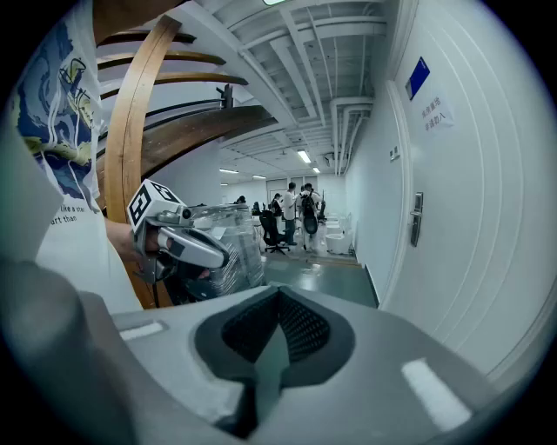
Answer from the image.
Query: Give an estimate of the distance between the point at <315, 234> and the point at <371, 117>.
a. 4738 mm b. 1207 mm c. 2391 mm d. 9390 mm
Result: c
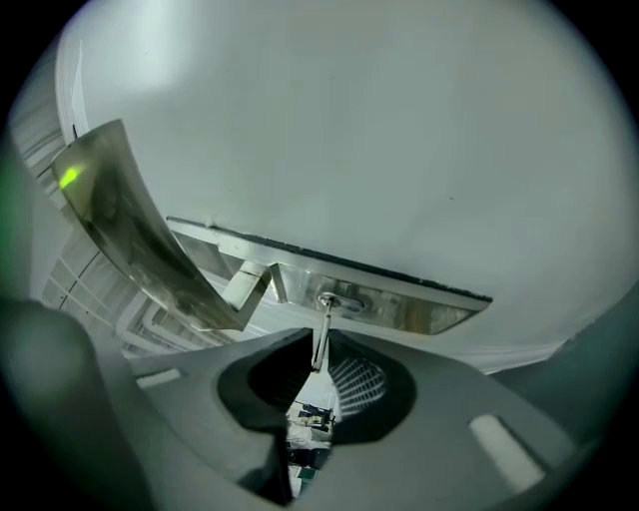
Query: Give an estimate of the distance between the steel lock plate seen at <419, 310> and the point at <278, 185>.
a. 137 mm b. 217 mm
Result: a
